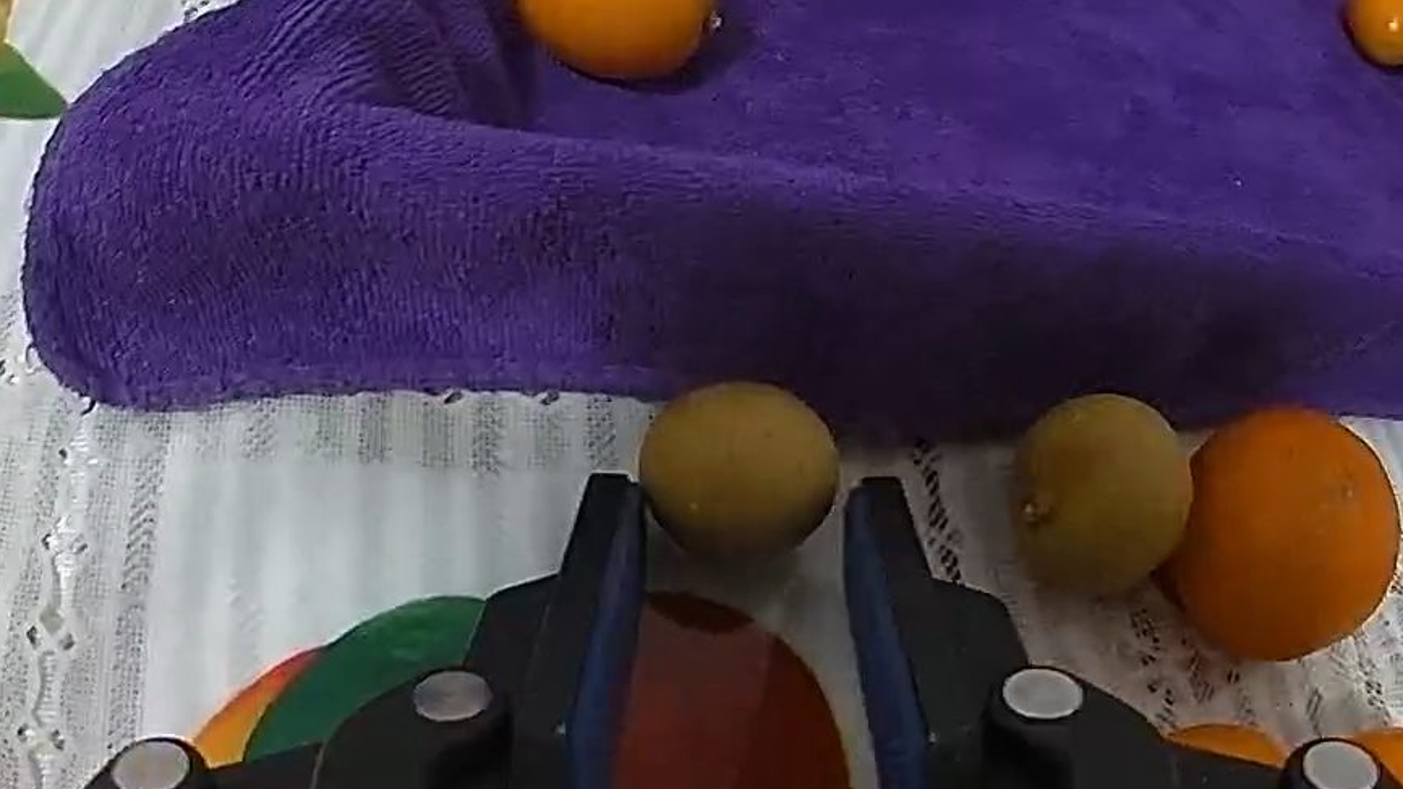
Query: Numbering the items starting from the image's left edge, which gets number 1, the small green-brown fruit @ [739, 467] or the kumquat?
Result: The small green-brown fruit
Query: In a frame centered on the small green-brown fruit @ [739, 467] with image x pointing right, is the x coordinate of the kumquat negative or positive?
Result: Positive
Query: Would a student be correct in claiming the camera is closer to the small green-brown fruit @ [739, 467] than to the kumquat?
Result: Yes
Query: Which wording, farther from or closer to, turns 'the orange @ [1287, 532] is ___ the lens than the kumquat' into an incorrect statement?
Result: Farther from
